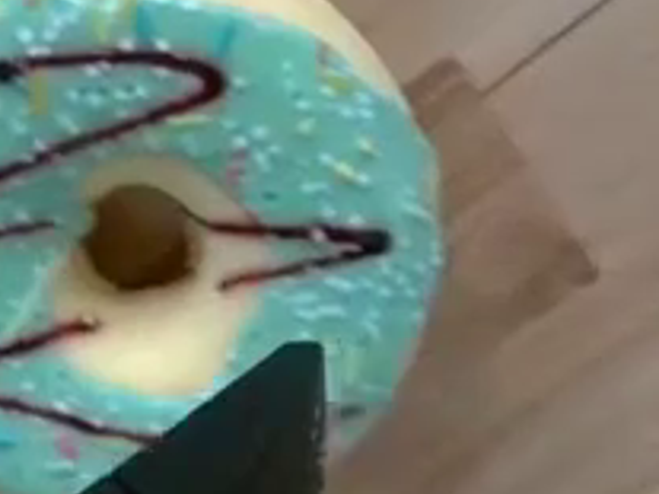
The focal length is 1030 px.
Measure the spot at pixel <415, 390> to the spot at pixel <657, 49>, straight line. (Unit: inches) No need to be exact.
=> around 3in
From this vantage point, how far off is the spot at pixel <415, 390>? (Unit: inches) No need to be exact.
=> around 7in
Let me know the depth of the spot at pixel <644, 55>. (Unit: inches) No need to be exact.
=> around 6in
